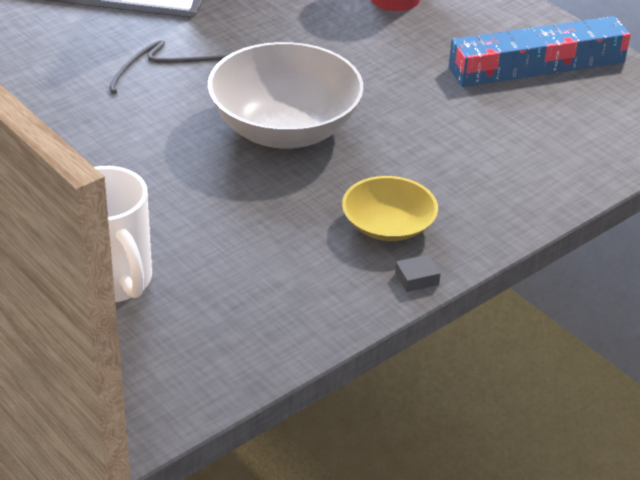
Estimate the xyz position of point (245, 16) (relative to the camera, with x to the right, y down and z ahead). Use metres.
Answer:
(-0.084, -0.252, 1.558)

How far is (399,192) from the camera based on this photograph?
130.1cm

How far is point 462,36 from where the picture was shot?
5.054ft

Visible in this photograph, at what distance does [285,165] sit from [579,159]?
29.2cm

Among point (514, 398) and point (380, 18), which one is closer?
point (380, 18)

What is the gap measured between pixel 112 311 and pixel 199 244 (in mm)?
352

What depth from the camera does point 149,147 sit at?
136.4 cm

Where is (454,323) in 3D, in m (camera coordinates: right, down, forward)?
(0.219, 0.136, 2.256)

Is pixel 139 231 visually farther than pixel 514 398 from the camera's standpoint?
No

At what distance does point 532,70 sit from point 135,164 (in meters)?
0.441

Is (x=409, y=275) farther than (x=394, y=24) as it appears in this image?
No

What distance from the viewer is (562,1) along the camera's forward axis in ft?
6.438

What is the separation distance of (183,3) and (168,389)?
58.3cm

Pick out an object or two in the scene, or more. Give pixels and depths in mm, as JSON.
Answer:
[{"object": "box", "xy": [538, 51], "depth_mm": 1463}]

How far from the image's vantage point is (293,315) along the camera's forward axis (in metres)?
1.187

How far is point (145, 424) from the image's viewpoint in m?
1.086

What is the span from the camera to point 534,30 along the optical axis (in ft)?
4.871

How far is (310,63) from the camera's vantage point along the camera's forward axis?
4.668 feet
